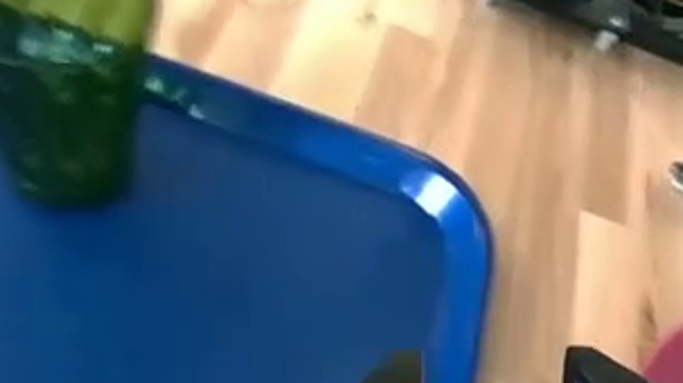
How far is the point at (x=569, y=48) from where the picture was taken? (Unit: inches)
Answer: 23.4 inches
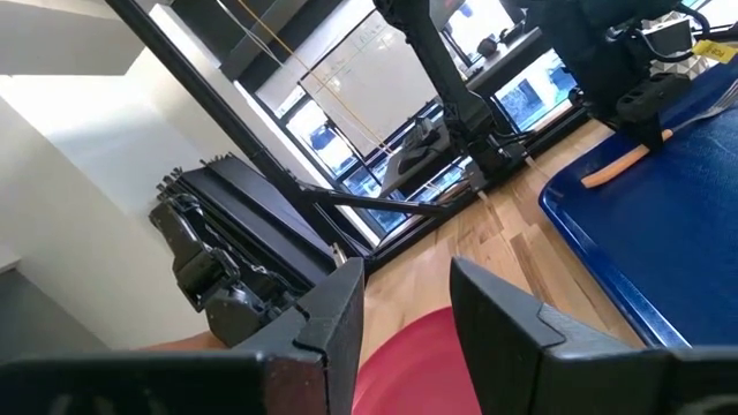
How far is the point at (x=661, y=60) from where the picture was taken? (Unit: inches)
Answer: 15.5 inches
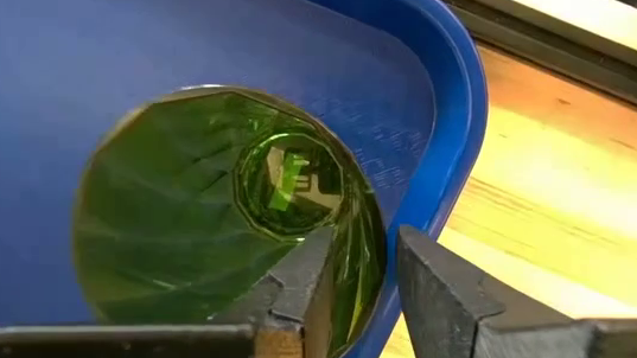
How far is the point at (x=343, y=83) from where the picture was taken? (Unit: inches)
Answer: 8.2 inches
